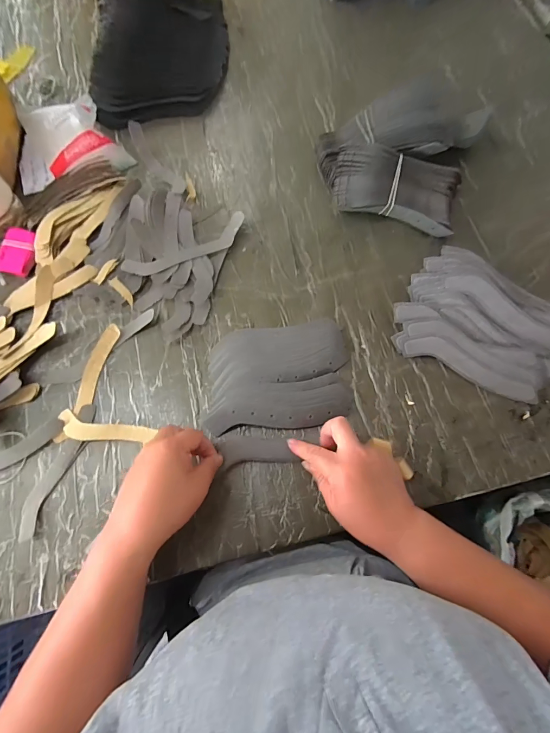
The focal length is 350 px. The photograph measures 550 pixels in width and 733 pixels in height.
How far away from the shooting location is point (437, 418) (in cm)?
41.1

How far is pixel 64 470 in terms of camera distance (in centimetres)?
39.9

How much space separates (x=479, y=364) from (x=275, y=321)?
10.07 inches

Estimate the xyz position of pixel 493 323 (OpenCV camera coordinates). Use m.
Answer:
(0.267, -0.053, 0.423)

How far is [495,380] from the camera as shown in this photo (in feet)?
1.362

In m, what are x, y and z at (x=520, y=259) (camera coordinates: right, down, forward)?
(0.342, -0.149, 0.482)

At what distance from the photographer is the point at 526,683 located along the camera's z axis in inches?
8.05

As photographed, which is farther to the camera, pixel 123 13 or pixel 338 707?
pixel 123 13

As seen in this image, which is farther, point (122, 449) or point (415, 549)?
point (122, 449)

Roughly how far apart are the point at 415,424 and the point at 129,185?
0.516m

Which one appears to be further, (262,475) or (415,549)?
(262,475)

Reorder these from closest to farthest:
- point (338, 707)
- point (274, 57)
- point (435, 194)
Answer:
point (338, 707) < point (435, 194) < point (274, 57)

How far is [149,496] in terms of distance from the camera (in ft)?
1.000

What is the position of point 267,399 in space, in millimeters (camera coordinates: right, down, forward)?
(-9, 39, 403)

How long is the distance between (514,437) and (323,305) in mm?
276

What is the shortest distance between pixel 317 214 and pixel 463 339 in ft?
0.891

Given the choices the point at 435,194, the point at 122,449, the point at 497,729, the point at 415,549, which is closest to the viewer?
the point at 497,729

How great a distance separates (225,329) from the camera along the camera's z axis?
17.94 inches

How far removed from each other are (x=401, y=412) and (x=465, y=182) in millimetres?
379

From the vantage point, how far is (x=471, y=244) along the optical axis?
50.1 centimetres

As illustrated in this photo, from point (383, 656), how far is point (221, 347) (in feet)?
1.088

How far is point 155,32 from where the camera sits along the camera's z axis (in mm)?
551

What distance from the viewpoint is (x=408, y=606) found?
0.808ft
